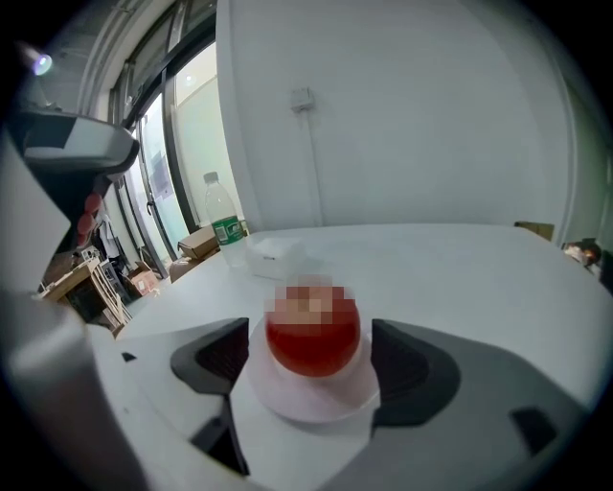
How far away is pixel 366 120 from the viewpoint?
0.393 m

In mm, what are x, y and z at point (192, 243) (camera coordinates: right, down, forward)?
(-461, -13, 493)

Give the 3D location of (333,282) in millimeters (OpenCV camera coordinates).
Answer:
(44, 62, 240)

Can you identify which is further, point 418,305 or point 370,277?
point 370,277

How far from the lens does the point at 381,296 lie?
0.192 meters

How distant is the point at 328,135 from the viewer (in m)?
0.449

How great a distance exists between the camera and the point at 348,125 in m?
0.416

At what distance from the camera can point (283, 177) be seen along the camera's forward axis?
55.4 centimetres

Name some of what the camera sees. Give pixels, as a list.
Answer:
- plate (316, 407)
- apple (312, 336)

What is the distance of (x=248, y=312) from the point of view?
0.207m

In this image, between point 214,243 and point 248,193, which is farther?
point 248,193

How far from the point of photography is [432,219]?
1.567ft

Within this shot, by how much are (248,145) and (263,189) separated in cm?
20.5

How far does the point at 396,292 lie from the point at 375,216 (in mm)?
417

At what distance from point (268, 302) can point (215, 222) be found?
0.207 meters

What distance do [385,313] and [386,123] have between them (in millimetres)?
588

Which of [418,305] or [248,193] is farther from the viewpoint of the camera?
[248,193]

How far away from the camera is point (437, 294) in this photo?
16.5cm
